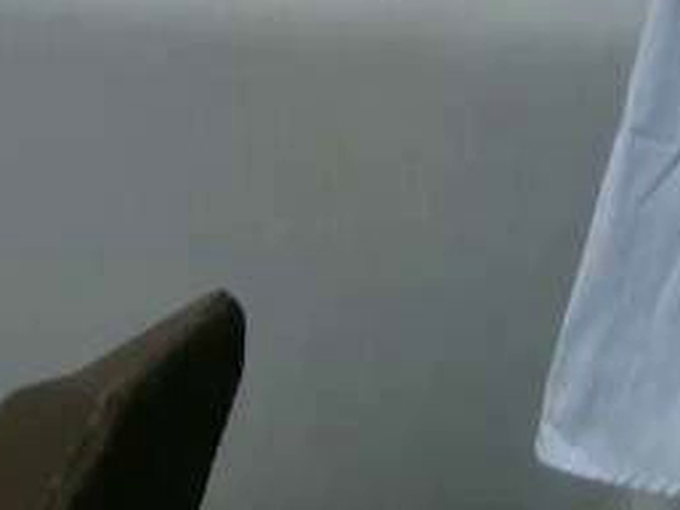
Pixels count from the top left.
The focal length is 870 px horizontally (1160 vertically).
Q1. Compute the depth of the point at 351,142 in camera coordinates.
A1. 74.5cm.

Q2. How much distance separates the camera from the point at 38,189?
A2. 80.9cm.

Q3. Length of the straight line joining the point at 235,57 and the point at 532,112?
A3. 24.9cm.

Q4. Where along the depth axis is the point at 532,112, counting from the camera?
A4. 70.6cm.

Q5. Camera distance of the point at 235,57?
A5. 75.5cm.

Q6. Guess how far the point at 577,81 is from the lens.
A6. 69.3cm.

